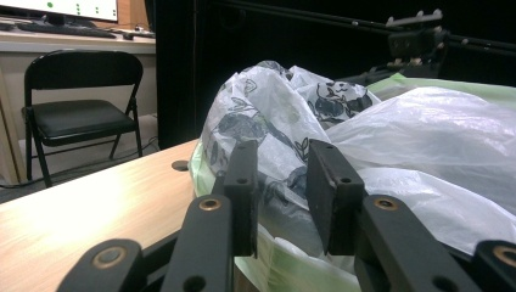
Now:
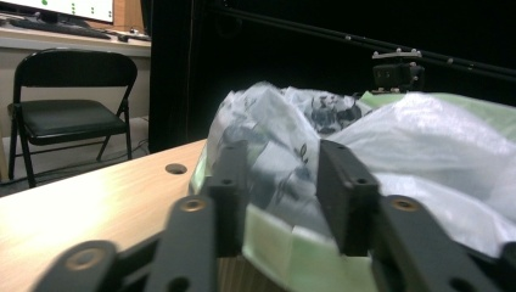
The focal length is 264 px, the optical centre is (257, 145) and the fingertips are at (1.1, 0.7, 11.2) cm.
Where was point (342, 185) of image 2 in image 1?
[328, 184]
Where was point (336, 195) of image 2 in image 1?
[322, 194]
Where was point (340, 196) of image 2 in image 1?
[325, 195]
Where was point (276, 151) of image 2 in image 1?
[275, 143]
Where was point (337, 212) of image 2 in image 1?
[323, 211]
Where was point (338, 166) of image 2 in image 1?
[325, 165]
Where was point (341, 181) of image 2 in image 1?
[327, 181]
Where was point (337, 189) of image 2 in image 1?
[324, 188]
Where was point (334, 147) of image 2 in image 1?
[322, 147]
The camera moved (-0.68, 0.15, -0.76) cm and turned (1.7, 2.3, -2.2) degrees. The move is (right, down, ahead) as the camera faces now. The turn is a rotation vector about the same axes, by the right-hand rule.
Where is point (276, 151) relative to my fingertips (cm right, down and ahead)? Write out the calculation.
In image 1: (275, 143)
Lens distortion: small, but the shift is too small to rely on once the turn is undone
Depth by eye ~ 13.8 cm
Right of the camera = (x - centre x) * depth / focal length = (276 - 257) * 13.8 / 264 = 1.0 cm
Down from the camera = (y - centre y) * depth / focal length = (151 - 145) * 13.8 / 264 = 0.3 cm
Offset = (right, down, depth) - fingertips = (1.0, 0.3, 13.8) - (1.1, 0.7, 11.2) = (-0.1, -0.4, 2.6) cm
Between the fingers? no
